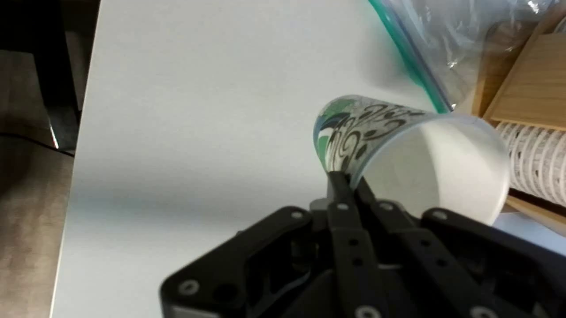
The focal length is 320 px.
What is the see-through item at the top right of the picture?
A clear plastic bag
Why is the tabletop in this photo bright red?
The tabletop isn't red; it's white.
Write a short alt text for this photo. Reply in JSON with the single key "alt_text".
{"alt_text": "A black robot gripper holding a patterned paper cup above a white table, with a clear plastic bag nearby."}
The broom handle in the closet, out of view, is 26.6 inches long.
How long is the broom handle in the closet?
26.6 inches
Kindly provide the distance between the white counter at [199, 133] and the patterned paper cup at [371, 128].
Approx. 0.182 m
